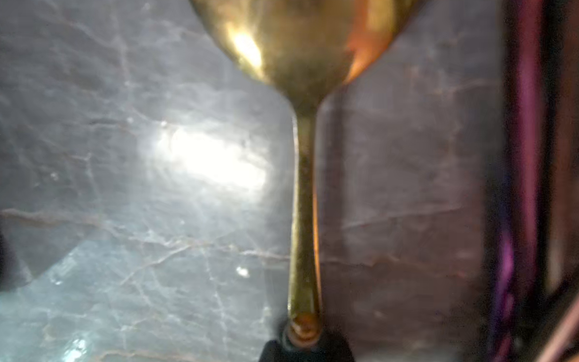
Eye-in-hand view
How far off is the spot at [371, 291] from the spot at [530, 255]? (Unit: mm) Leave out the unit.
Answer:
36
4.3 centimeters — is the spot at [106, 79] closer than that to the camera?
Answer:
no
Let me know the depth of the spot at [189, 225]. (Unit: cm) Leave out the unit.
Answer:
8.5
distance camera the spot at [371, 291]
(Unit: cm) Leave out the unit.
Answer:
8.4
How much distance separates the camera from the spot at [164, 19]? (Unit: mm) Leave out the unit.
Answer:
63
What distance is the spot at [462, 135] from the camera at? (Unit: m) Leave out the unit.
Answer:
0.061
